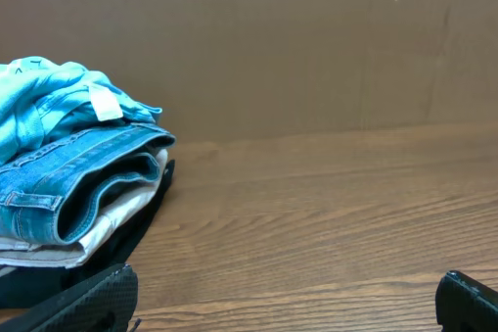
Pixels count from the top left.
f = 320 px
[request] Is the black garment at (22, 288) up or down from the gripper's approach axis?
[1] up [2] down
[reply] [2] down
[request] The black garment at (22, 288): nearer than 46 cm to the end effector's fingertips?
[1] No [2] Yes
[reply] [2] Yes
